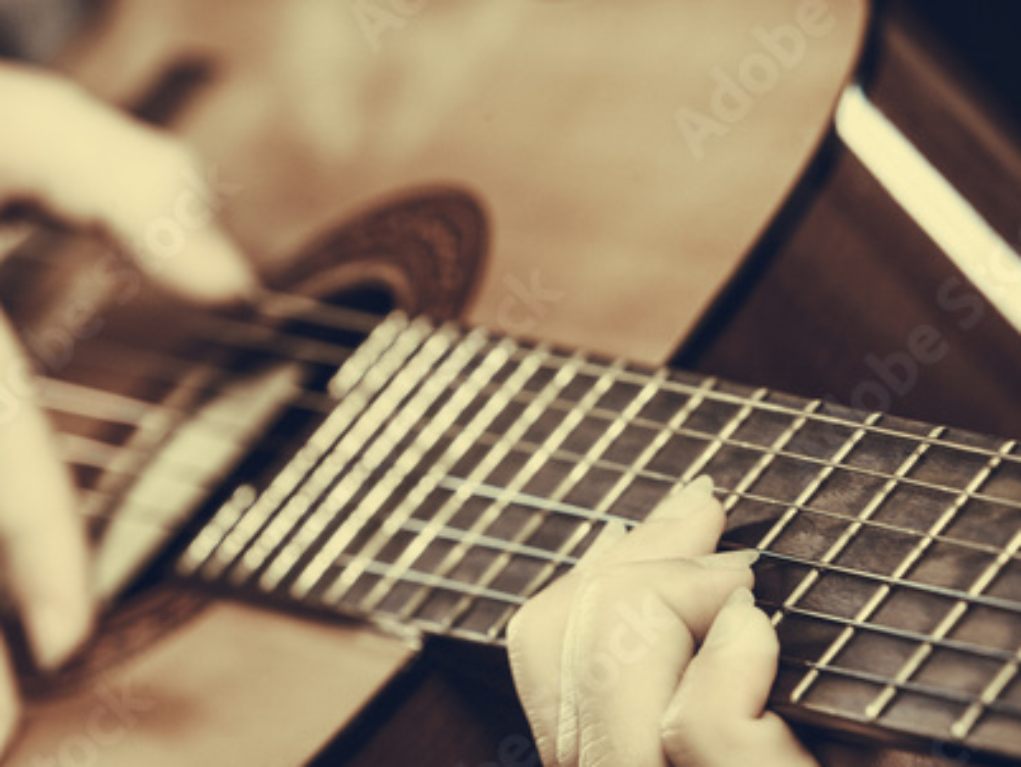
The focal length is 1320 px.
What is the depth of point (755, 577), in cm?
21.9
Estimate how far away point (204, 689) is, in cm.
26.4
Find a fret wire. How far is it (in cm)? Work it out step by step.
Pixel: (844, 544)
Endpoints: (793, 699), (935, 427)
Size in pixels = sqrt((935 - 793)**2 + (699 - 427)**2) = 307 px
Actual size ~ 5.0 cm
Distance = focal length * actual size / size in pixels = 1320 * 5.0 / 307 = 21.5 cm
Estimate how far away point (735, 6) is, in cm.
28.9
